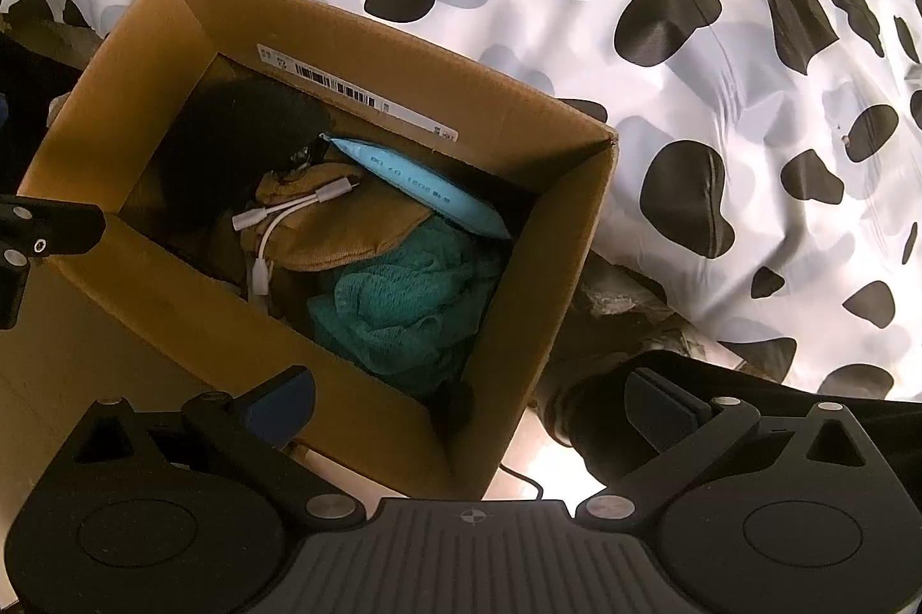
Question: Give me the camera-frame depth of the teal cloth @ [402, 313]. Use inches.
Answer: 9.2 in

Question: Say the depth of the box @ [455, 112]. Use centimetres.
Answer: 21.9 cm

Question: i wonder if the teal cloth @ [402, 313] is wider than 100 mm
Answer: no

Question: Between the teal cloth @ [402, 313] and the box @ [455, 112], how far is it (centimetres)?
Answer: 10.1 cm

